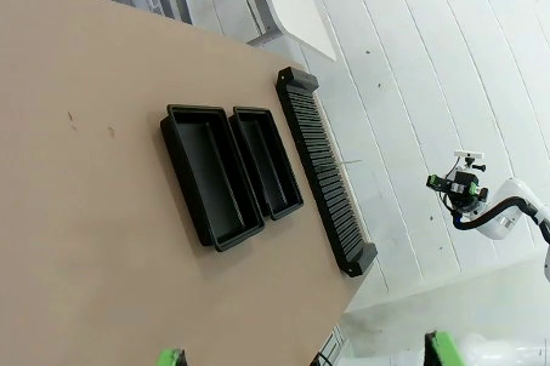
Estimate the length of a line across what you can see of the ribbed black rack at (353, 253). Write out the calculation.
True span ~ 47.2 cm
Opposite edges: (290, 68), (362, 272)
Span in the image = sqrt((362 - 290)**2 + (272 - 68)**2) = 216 px
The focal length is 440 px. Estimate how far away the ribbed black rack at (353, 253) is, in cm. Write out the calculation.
Depth = focal length * true span / span in the image = 440 * 47.2 / 216 = 96.1 cm
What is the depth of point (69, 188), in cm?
35.8
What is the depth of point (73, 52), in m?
0.396
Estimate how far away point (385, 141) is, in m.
2.051
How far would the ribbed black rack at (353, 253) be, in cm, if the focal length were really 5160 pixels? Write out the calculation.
Depth = focal length * true span / span in the image = 5160 * 47.2 / 216 = 1127.6 cm
